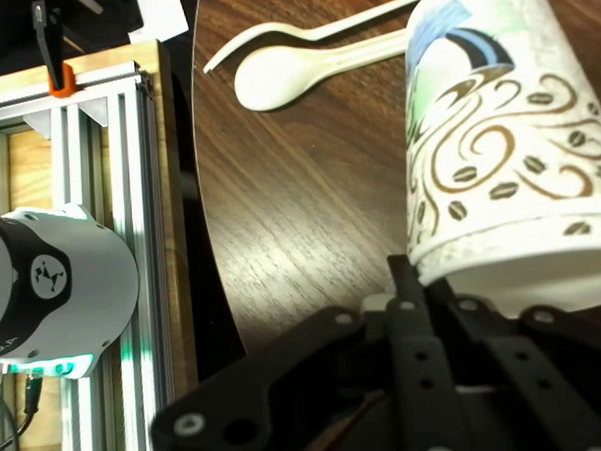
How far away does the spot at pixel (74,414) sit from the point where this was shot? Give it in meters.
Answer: 0.484
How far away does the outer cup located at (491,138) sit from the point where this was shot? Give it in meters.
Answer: 0.137
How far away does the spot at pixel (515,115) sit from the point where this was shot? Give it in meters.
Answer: 0.137
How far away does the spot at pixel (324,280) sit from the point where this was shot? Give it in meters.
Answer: 0.231
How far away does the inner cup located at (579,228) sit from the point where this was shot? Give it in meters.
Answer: 0.114
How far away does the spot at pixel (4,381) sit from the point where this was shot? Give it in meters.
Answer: 0.477
